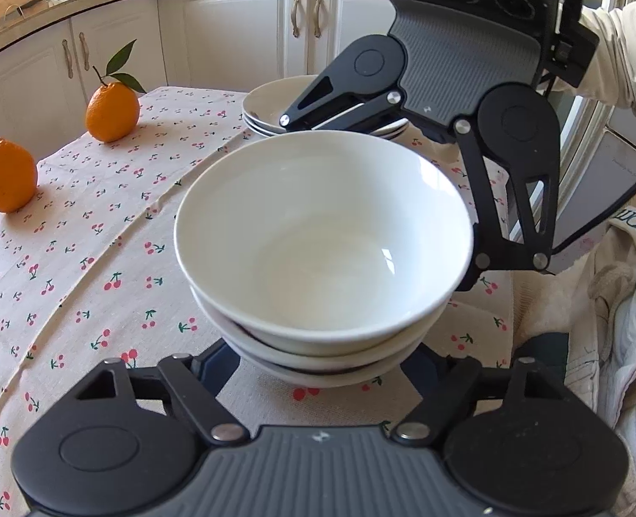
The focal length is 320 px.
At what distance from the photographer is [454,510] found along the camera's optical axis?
0.116ft

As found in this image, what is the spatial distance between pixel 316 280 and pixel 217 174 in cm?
6.6

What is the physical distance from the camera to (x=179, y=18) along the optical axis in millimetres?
816

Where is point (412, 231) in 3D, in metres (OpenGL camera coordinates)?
(0.043, 0.012, -0.138)

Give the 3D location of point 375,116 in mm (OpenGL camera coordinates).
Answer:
(30, 75, -153)

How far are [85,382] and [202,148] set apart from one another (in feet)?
1.005

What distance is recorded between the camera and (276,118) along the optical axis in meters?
0.350

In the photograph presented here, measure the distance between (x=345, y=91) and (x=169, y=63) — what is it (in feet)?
4.057

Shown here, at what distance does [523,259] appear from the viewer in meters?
0.121

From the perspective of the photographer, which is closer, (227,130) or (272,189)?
(272,189)

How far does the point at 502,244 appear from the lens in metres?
0.125

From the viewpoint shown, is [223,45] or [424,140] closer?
[424,140]

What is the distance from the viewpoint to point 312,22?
2.327 ft

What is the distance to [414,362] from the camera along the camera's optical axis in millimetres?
113

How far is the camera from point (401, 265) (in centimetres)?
14.1

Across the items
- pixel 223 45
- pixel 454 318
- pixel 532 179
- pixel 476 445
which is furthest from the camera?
pixel 223 45

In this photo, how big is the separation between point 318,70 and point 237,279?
2.956 ft

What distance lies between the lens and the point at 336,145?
148mm

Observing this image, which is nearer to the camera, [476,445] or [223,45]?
[476,445]

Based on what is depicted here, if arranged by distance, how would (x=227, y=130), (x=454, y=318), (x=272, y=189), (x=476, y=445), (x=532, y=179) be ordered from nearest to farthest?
1. (x=476, y=445)
2. (x=532, y=179)
3. (x=272, y=189)
4. (x=454, y=318)
5. (x=227, y=130)

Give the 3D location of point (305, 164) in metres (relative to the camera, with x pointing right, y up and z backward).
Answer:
(-0.006, 0.047, -0.152)

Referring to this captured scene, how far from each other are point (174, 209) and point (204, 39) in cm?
98.9

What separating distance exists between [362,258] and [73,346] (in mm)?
196
